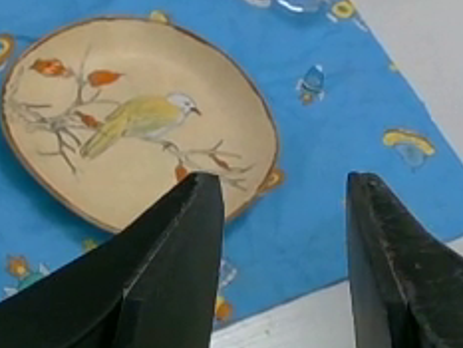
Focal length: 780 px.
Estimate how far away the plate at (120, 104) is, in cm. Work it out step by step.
Real size ~ 19.7 cm
Edge pixels: (7, 137), (267, 105)
Size in the image = sqrt((267 - 7)**2 + (137 - 105)**2) = 262 px
Distance from the camera = focal length * real size / size in the image = 780 * 19.7 / 262 = 58.6 cm
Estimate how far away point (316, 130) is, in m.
0.651
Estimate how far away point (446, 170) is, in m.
0.686
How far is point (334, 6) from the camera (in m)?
0.772
